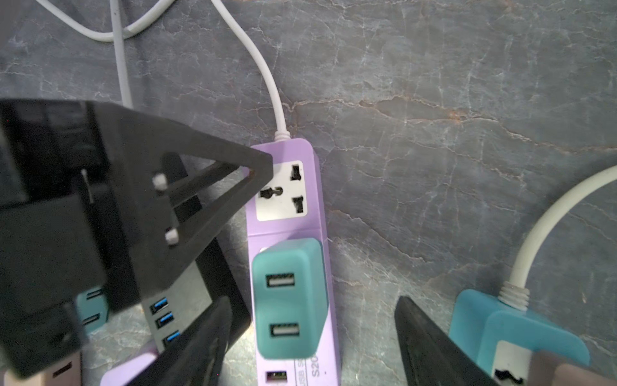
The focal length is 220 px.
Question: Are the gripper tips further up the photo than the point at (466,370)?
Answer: yes

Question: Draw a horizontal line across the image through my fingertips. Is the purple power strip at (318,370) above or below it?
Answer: below

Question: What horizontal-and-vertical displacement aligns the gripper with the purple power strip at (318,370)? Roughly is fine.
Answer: 1 centimetre to the right, 6 centimetres down

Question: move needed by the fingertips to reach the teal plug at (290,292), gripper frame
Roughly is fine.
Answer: 1 centimetre to the left, 1 centimetre up, 0 centimetres back

